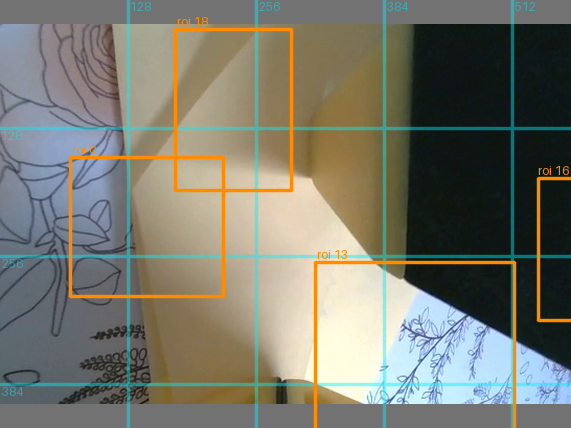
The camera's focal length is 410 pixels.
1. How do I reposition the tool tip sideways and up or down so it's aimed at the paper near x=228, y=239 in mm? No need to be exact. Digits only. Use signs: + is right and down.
[-12, -34]
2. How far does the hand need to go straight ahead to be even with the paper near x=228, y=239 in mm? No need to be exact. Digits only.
14
